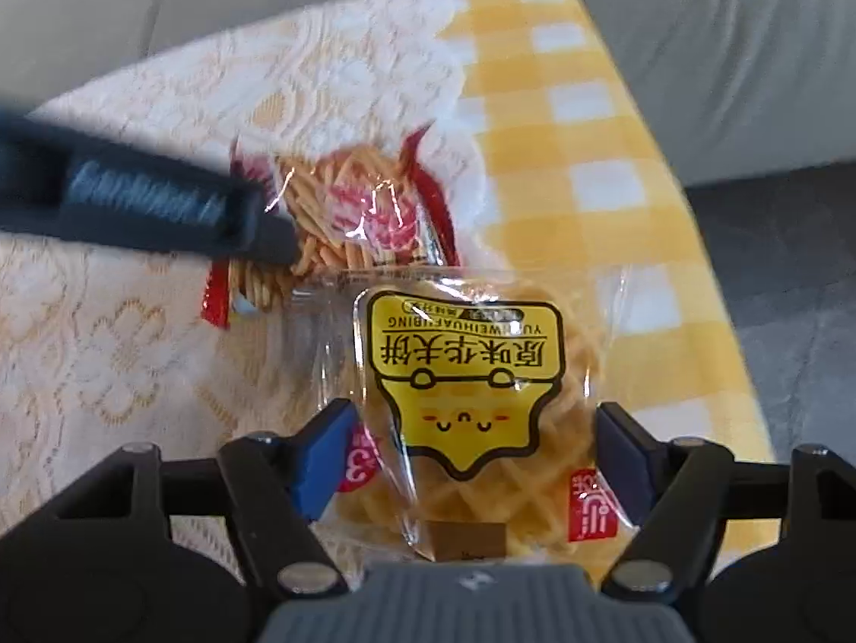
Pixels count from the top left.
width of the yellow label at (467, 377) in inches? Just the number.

1.6

